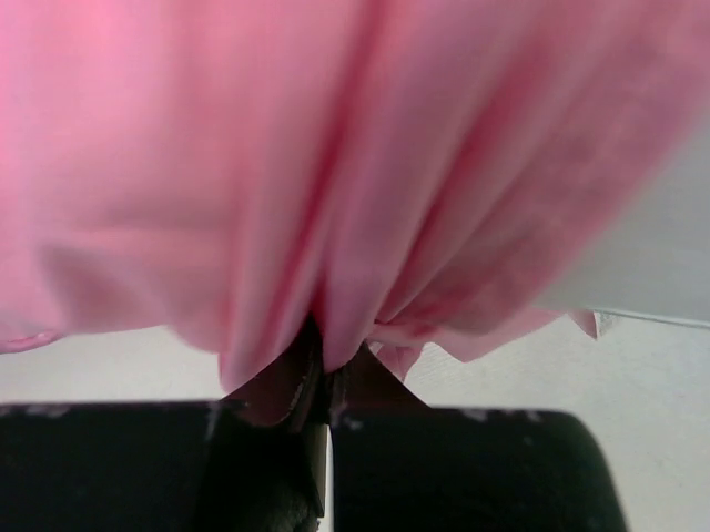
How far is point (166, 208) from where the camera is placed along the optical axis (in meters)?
0.167

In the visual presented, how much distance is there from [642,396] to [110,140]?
0.331 meters

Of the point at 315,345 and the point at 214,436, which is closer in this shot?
the point at 214,436

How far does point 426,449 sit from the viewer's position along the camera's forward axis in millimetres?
31

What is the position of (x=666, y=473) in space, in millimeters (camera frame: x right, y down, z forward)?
(209, 136, 288)

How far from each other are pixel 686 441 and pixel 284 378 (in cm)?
31.8

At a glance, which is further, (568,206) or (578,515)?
(568,206)

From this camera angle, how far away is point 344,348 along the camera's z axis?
0.107 metres

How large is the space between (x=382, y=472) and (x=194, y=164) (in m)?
0.156

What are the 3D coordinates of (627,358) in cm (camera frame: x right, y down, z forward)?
(17.6, 5.6, 27.7)

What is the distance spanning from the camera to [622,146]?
163 millimetres

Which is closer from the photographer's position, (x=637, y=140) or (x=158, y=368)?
(x=637, y=140)

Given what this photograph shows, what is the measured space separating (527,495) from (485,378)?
10.65 inches

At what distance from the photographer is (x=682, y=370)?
277 mm

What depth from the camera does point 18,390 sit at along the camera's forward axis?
0.982ft

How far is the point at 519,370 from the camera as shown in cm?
28.2

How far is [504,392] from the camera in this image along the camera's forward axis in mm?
284

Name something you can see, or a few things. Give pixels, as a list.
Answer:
- pillowcase [332,200]
